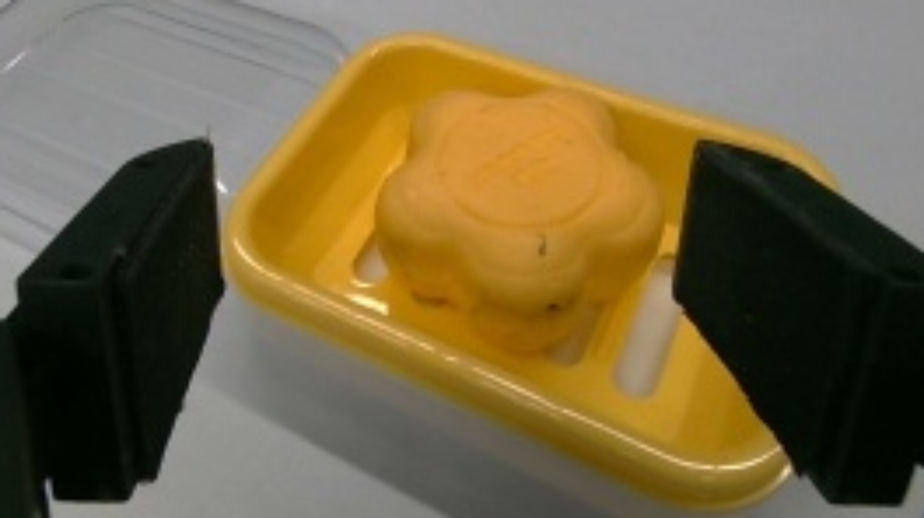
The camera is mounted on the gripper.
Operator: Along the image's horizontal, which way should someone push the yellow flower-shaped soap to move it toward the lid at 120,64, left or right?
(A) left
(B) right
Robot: (A) left
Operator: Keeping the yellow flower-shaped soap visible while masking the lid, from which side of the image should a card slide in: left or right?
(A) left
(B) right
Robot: (A) left
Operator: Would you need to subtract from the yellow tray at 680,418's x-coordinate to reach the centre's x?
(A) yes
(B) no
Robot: (A) yes
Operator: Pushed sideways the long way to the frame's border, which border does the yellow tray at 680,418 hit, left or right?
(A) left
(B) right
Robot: (A) left
